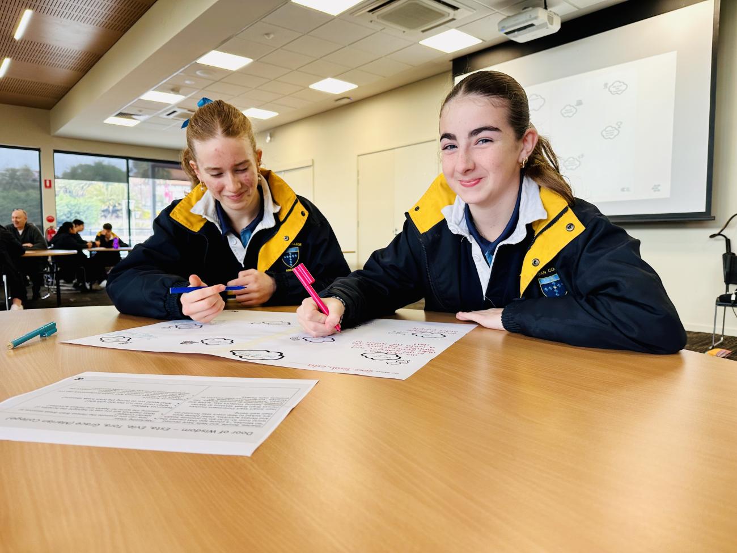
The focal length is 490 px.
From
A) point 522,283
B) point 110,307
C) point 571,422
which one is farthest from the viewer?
point 110,307

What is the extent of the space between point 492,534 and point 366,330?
0.69 metres

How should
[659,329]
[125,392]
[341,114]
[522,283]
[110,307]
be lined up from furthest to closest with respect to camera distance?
[341,114]
[110,307]
[522,283]
[659,329]
[125,392]

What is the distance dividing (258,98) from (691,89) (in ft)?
16.7

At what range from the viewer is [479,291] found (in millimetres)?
1220

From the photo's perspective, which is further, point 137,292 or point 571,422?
point 137,292

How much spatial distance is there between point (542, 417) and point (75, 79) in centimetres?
823

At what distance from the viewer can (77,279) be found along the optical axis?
7.27m

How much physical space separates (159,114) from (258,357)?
7734 mm

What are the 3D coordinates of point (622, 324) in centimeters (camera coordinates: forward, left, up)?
(81, -42, -8)

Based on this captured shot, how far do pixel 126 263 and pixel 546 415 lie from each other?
124 cm

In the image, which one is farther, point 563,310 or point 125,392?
point 563,310

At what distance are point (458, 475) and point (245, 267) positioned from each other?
4.17 feet

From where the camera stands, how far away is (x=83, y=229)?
8305mm

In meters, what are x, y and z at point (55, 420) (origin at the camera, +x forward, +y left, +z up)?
(0.50, 0.32, -0.15)

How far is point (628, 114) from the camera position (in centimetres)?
389

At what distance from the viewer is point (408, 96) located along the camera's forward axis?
6.21 metres

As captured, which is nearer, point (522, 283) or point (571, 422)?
point (571, 422)

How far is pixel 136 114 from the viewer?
7.38m

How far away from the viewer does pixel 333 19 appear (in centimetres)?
426

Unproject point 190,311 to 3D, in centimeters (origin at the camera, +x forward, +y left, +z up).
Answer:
(104, 38, -7)

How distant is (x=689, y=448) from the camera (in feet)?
1.42

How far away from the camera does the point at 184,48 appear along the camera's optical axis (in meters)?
4.70
